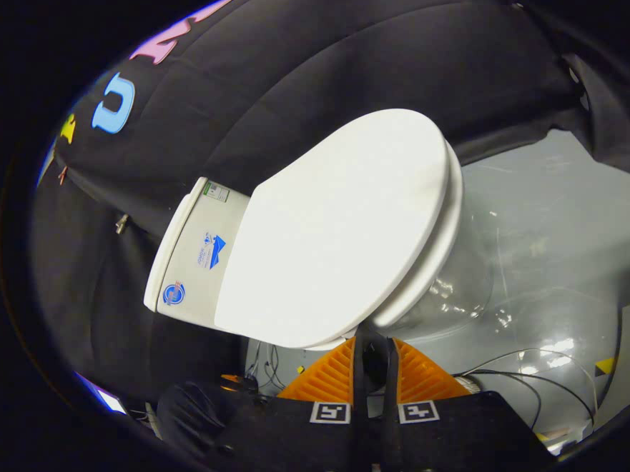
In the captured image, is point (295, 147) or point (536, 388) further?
point (295, 147)

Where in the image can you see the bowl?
[455, 296]

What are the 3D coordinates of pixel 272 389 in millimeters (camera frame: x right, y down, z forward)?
(-296, 922, 997)

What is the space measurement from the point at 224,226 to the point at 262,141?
313mm

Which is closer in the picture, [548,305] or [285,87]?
[548,305]

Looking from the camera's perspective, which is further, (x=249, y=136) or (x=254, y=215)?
(x=249, y=136)

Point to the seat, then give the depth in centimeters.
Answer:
[442, 243], 14.5 centimeters

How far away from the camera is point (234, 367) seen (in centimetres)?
122.1

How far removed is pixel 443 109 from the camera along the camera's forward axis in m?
0.469

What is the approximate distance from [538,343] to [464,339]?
195mm

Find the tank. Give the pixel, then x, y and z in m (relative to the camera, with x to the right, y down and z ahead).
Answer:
(194, 257), at (-0.269, 0.048, 0.465)

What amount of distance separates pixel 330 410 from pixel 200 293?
468 millimetres

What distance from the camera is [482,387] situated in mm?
324

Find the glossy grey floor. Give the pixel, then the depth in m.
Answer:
(555, 218), 0.335 m

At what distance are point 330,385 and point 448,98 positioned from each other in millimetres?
677

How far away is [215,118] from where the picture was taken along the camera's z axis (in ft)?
1.880

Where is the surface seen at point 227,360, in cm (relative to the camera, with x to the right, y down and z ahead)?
(-60.4, 85.3, 120.0)

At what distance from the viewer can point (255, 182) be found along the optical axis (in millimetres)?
815

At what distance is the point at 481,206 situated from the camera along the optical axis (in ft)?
1.690

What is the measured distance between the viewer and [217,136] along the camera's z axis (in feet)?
2.083

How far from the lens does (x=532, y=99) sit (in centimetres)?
31.8
